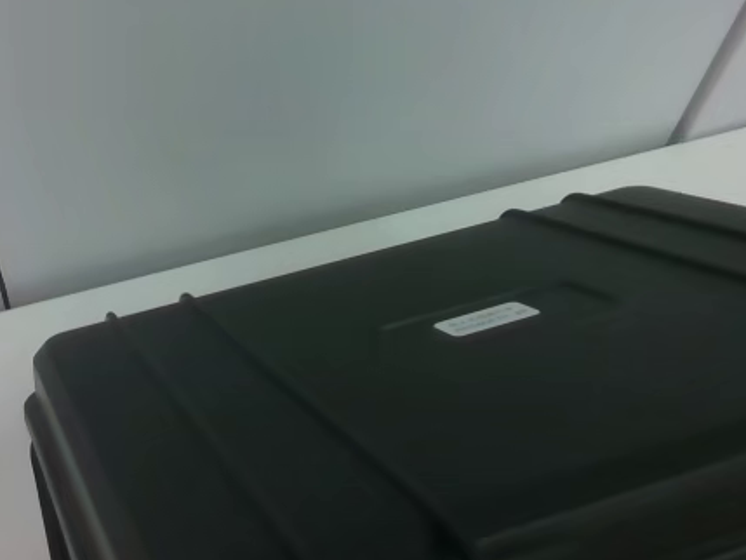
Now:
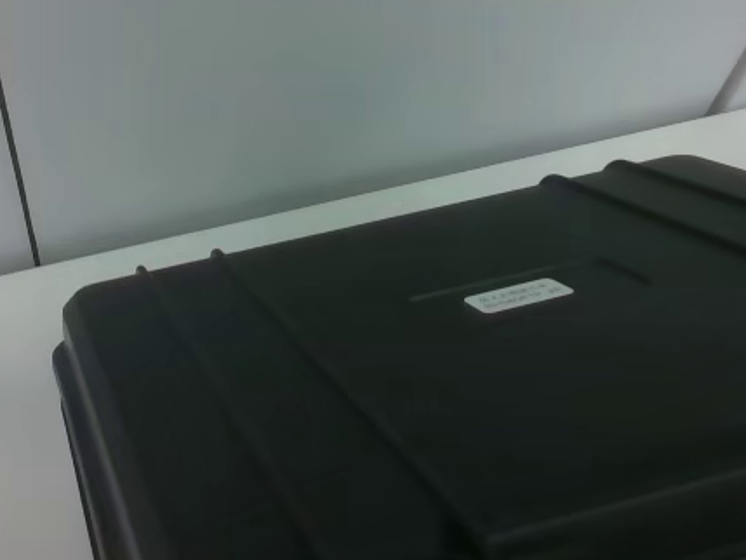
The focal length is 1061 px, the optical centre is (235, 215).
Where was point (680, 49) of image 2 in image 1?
[638, 81]
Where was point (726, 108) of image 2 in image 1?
[686, 137]
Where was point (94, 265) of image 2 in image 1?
[67, 305]
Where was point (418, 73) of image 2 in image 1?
[379, 111]
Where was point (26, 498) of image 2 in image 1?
out of view
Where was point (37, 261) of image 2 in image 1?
[7, 304]
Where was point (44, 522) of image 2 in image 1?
out of view
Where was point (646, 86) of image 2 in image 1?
[605, 117]
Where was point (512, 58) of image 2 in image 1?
[471, 94]
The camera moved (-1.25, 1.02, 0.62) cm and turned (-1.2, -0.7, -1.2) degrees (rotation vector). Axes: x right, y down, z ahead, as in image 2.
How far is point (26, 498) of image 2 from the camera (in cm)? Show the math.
Match in image 1: out of view, so can't triangulate
Estimated depth ≈ 51.7 cm
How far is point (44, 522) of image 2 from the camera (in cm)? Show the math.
Match in image 1: out of view, so can't triangulate
Estimated depth ≈ 50.6 cm
